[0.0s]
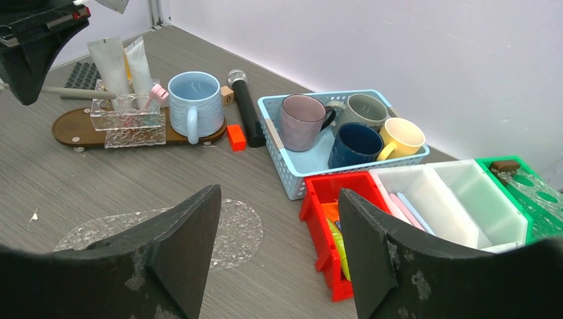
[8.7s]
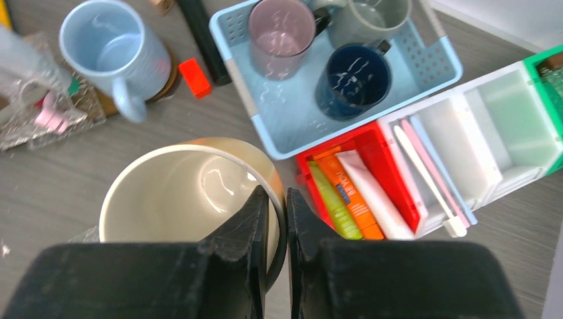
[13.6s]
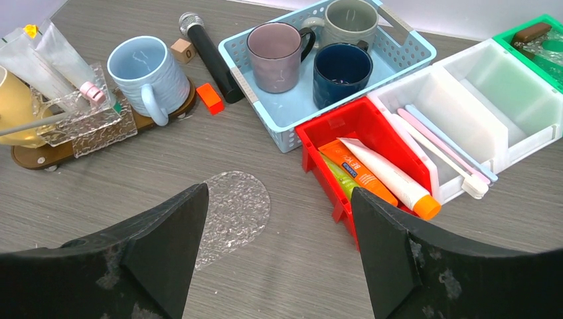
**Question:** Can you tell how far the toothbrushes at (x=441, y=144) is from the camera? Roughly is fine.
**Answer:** Approx. 0.42 meters

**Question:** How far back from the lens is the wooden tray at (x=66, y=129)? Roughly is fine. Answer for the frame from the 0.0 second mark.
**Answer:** Approx. 0.51 meters

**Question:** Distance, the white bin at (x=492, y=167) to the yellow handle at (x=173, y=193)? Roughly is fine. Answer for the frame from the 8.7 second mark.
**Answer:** Approx. 0.41 meters

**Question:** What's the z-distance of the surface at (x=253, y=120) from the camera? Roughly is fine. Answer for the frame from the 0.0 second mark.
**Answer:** Approx. 0.60 meters

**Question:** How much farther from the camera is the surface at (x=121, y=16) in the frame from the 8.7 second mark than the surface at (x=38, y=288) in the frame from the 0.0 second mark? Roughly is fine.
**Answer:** 0.30 meters

